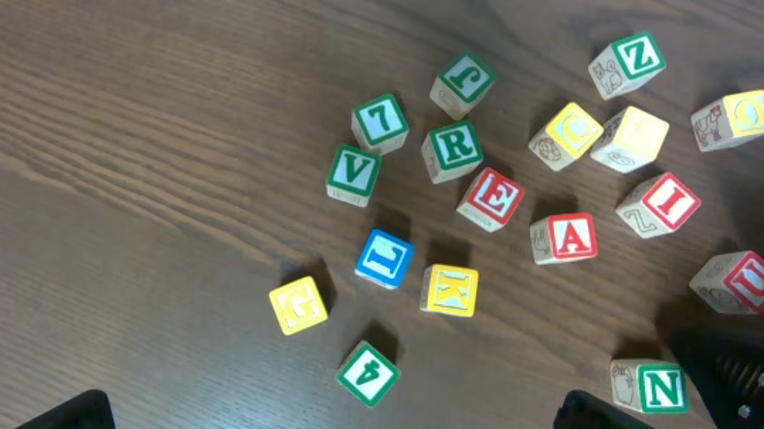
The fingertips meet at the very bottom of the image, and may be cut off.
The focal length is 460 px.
<question>gripper to the red-lettered wooden cube @ (492, 197): go left or go right?</question>
<answer>right</answer>
<question>how far ahead along the gripper direction is the red-lettered wooden cube @ (492, 197)
(in cm) Digits only.</question>
<answer>21.7</answer>
<question>For alignment with the yellow cube @ (296, 303), is a left correction of the hand required?</question>
<answer>yes</answer>
<question>How big is the gap between the gripper tips and the blue cube @ (386, 259) in cm? Digits only.</question>
<answer>20.8</answer>
<question>How far should you strafe to line up with the yellow-topped cube @ (562, 142) in cm? Digits only. Use signs: + is right.</question>
<answer>15.5</answer>
